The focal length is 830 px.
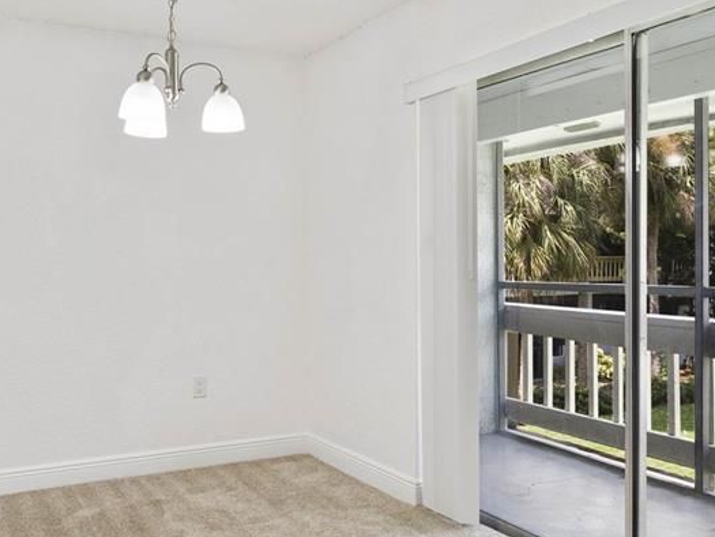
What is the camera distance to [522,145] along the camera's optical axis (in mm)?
3378

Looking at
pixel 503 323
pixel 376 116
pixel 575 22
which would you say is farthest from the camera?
pixel 376 116

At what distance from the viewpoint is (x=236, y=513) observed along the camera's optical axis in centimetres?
383

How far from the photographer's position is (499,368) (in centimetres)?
357

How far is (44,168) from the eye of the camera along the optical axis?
4.30 metres

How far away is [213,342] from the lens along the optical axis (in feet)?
15.6

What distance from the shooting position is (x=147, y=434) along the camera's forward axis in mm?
4563

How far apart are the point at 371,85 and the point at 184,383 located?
1.94 meters

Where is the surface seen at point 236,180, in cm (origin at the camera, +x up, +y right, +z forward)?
(51, -70, 480)

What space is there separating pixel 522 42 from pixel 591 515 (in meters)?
1.83

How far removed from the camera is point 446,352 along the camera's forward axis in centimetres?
370

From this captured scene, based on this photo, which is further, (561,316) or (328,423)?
(328,423)

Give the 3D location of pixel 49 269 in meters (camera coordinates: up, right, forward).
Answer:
(0.00, -1.59, 4.32)

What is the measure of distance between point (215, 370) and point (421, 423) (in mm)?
1404

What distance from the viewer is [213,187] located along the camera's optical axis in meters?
4.73

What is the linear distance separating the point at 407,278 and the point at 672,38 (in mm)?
1734

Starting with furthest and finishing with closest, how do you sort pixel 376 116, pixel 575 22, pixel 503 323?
pixel 376 116 > pixel 503 323 > pixel 575 22

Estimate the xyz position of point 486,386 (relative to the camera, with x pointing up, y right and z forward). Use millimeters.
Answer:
(-514, 566, 3601)

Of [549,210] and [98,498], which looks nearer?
[549,210]

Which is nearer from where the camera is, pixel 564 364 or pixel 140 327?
pixel 564 364

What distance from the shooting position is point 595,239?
3.04 m

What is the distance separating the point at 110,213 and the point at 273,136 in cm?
105

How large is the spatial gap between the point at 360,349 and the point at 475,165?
133 cm
